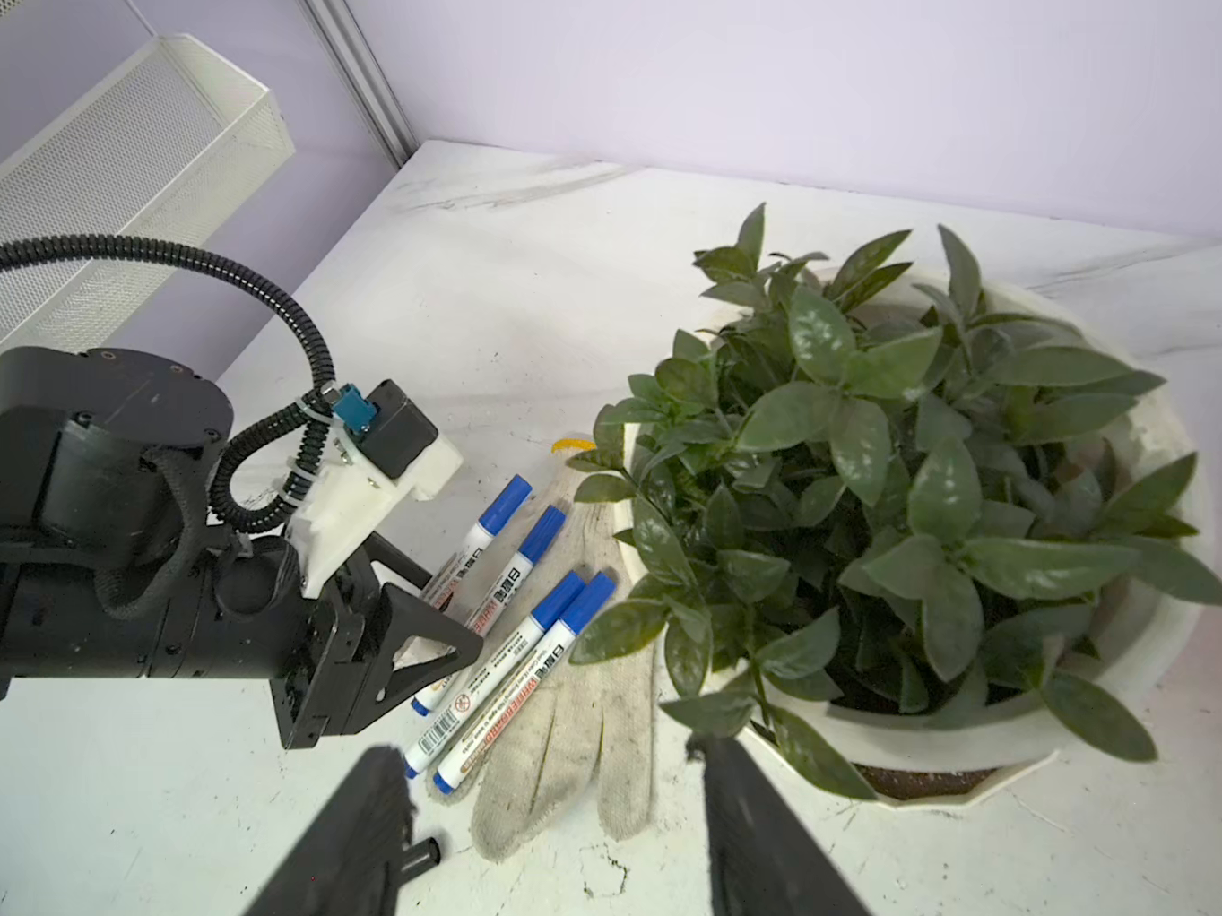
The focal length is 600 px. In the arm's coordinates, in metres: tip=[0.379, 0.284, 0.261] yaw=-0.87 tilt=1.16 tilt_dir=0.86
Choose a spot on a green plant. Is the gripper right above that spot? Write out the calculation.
Green plant: pixel (952, 620)
Spot straight below the gripper: (719, 872)
Offset right in the picture ~ 0.078 m
Offset up in the picture ~ 0.031 m
Picture right, in the arm's axes = (cos(yaw), sin(yaw)) = (cos(-0.87), sin(-0.87)) = (0.645, -0.764)
Picture up, in the arm's axes = (-sin(yaw), cos(yaw)) = (0.764, 0.645)
Move = offset right * picture right + offset up * picture up = 0.078 * (0.645, -0.764) + 0.031 * (0.764, 0.645) = (0.074, -0.040) m
New position = tip + move = (0.379, 0.284) + (0.074, -0.040) = (0.453, 0.244) m
Length of the move = sqrt(0.074**2 + (-0.040)**2) = 0.084 m
Lined up (within 0.02 m)? 0.084 >= 0.02, so no
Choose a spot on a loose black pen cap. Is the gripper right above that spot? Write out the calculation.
Loose black pen cap: pixel (426, 857)
Spot straight below the gripper: (719, 872)
Offset right in the picture ~ -0.146 m
Offset up in the picture ~ 0.009 m
Picture right, in the arm's axes = (cos(yaw), sin(yaw)) = (cos(-0.87), sin(-0.87)) = (0.645, -0.764)
Picture up, in the arm's axes = (-sin(yaw), cos(yaw)) = (0.764, 0.645)
Move = offset right * picture right + offset up * picture up = -0.146 * (0.645, -0.764) + 0.009 * (0.764, 0.645) = (-0.087, 0.117) m
New position = tip + move = (0.379, 0.284) + (-0.087, 0.117) = (0.292, 0.401) m
Length of the move = sqrt((-0.087)**2 + 0.117**2) = 0.146 m
Lined up (within 0.02 m)? 0.146 >= 0.02, so no
